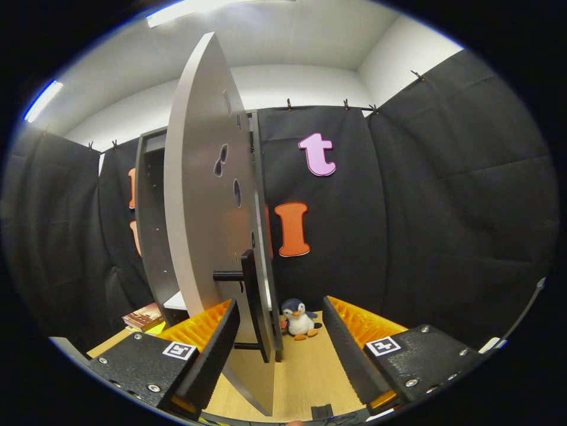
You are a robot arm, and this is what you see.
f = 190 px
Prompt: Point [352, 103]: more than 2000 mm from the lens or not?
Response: No.

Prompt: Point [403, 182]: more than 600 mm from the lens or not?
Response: Yes.

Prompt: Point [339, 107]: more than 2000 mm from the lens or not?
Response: No.

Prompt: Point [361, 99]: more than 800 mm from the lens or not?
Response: Yes.

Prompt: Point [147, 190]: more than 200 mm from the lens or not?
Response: Yes.

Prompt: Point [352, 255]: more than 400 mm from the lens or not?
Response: Yes.

